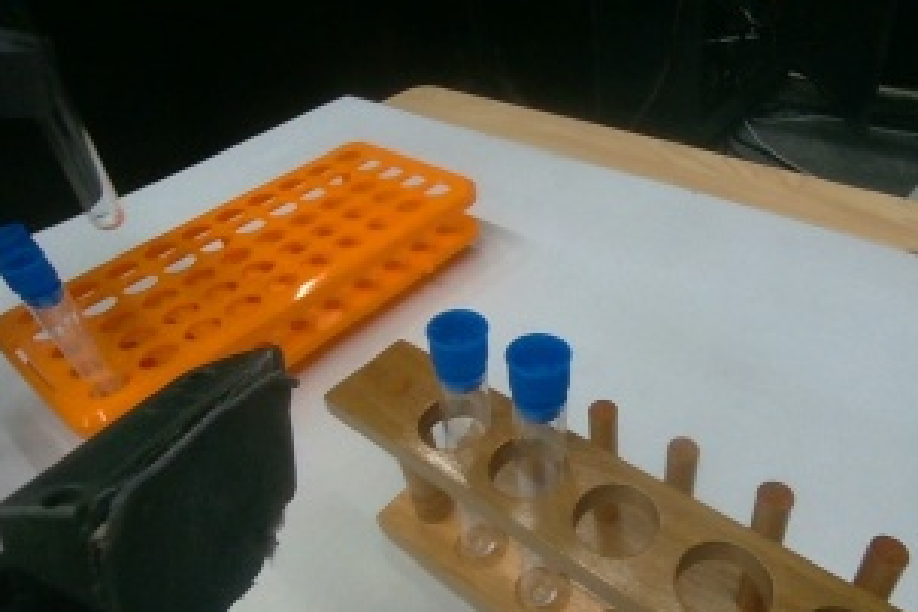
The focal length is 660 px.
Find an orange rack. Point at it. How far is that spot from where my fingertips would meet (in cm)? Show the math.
Where the fingertips would meet: pixel (596, 373), depth ~ 11.2 cm
Orange rack: pixel (268, 259), depth ~ 35.7 cm
Ahead = object depth - fingertip depth = 35.7 - 11.2 = 24.5 cm
Right of the fingertips ~ -15.9 cm
Down from the fingertips ~ -4.8 cm
Distance = sqrt(ahead**2 + right**2 + down**2) = sqrt(24.5**2 + (-15.9)**2 + (-4.8)**2) = 29.6 cm
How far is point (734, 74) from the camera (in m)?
1.804
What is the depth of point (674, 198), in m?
0.458
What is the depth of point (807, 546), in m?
0.253
